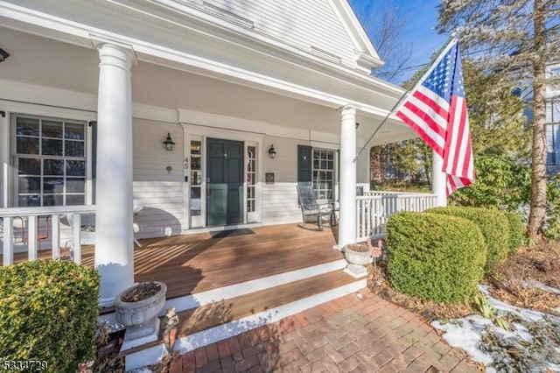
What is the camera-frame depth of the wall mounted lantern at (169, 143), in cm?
452.1
